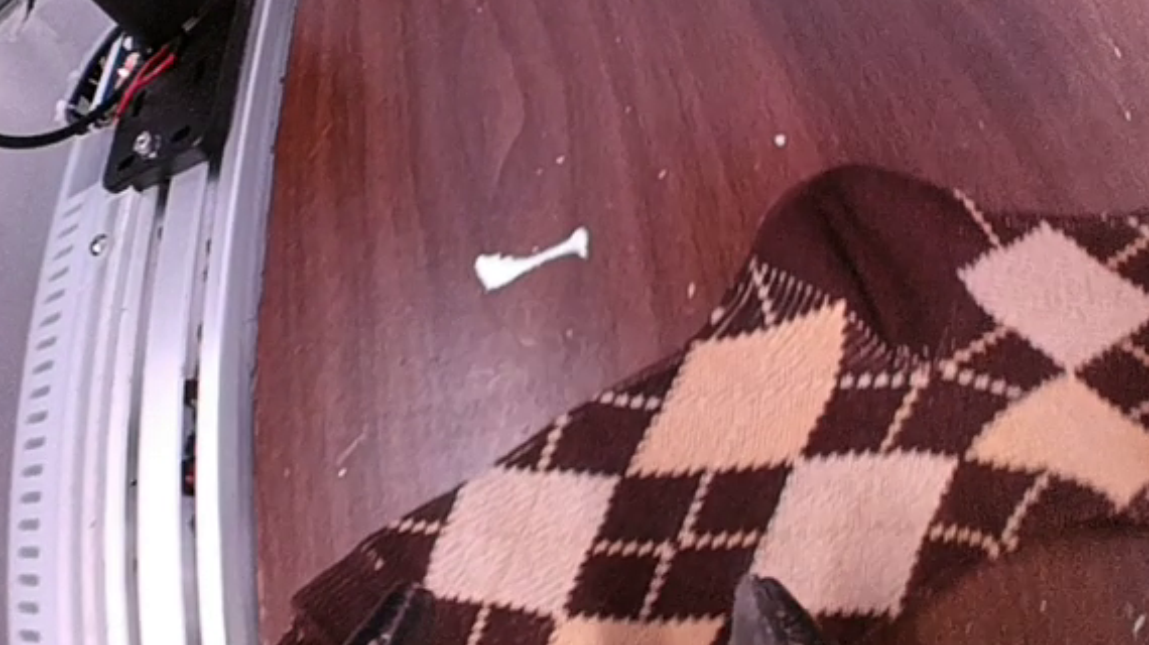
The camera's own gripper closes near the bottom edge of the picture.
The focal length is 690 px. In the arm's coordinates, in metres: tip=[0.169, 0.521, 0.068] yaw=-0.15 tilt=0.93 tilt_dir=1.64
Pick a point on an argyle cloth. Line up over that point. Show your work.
Argyle cloth: pixel (930, 383)
Going straight down, the gripper lands at: (641, 606)
Offset right in the picture ≈ 0.065 m
Offset up in the picture ≈ 0.038 m
Picture right, in the arm's axes = (cos(yaw), sin(yaw)) = (cos(-0.15), sin(-0.15)) = (0.989, -0.149)
Picture up, in the arm's axes = (-sin(yaw), cos(yaw)) = (0.149, 0.989)
Move = offset right × picture right + offset up × picture up = 0.065 × (0.989, -0.149) + 0.038 × (0.149, 0.989) = (0.070, 0.028) m
Target = tip + move = (0.169, 0.521) + (0.070, 0.028) = (0.239, 0.549) m
Distance to move = √(0.070² + 0.028²) = 0.075 m
Lined up already (within 0.02 m)? 0.075 ≥ 0.02, so no
